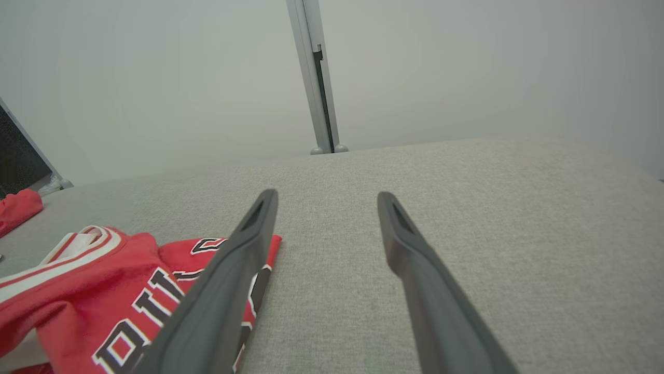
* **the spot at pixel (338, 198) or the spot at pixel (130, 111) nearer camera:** The spot at pixel (338, 198)
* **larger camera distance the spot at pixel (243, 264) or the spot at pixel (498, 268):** The spot at pixel (498, 268)
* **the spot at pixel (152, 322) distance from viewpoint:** 15.2 centimetres
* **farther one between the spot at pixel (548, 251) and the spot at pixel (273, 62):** The spot at pixel (273, 62)
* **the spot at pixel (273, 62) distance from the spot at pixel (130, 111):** 46.6 centimetres
